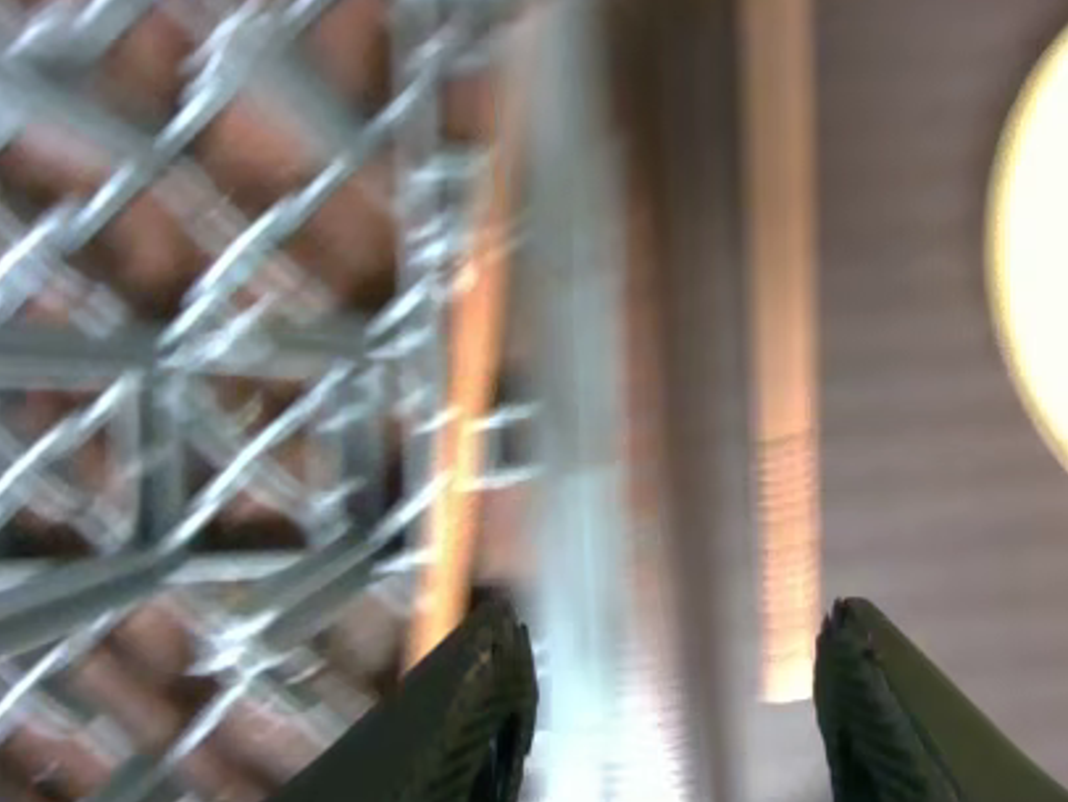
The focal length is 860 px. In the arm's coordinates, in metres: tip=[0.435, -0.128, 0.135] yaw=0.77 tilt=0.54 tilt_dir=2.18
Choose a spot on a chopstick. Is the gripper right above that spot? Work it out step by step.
Chopstick: at (774, 266)
Spot straight below the gripper: (611, 507)
Error right in the image ≈ 0.045 m
Error up in the image ≈ 0.066 m
Image right, in the arm's axes = (cos(yaw), sin(yaw)) = (cos(0.77), sin(0.77)) = (0.718, 0.696)
Image up, in the arm's axes = (-sin(yaw), cos(yaw)) = (-0.696, 0.718)
Move = error right × image right + error up × image up = 0.045 × (0.718, 0.696) + 0.066 × (-0.696, 0.718) = (-0.014, 0.079) m
New position = tip + move = (0.435, -0.128) + (-0.014, 0.079) = (0.421, -0.049) m
Length of the move = √((-0.014)² + 0.079²) = 0.080 m
Lined up (within 0.02 m)? 0.080 ≥ 0.02, so no
